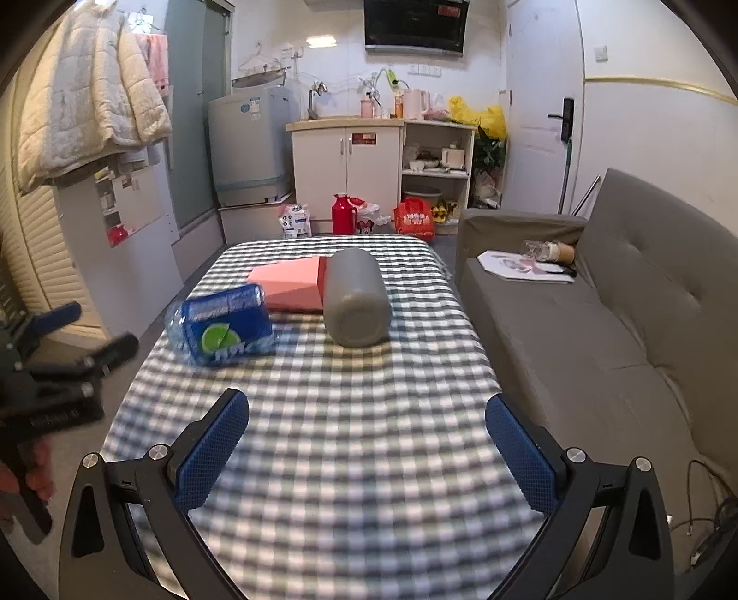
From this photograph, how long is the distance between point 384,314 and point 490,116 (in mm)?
2009

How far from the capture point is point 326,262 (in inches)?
13.12

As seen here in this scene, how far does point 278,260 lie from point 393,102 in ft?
6.405

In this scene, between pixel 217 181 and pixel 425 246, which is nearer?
pixel 425 246

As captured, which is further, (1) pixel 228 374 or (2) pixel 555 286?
(2) pixel 555 286

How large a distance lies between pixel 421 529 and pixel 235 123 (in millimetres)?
2035

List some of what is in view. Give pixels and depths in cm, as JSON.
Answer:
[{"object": "pink box", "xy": [290, 284], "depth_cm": 31.6}, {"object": "grey sofa", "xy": [599, 332], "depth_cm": 61.4}, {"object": "table", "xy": [323, 461], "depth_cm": 19.5}, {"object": "grey cup", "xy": [355, 298], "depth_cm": 26.7}, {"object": "blue plastic-wrapped pack", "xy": [222, 329], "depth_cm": 24.7}]

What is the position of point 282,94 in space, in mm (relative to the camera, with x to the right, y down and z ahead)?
(-595, -1488, 1482)

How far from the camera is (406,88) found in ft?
5.399

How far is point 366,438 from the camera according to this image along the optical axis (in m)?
0.213

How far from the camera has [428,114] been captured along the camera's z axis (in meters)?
1.569

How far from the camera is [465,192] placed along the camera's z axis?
184.3 centimetres

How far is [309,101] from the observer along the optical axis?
66.35 inches

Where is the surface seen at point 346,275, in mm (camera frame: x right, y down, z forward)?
(-24, -36, 295)

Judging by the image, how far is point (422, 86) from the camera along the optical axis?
1628mm

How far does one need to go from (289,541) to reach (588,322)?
2.865 ft

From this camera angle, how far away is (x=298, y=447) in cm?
20.3

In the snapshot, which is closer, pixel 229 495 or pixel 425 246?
pixel 229 495
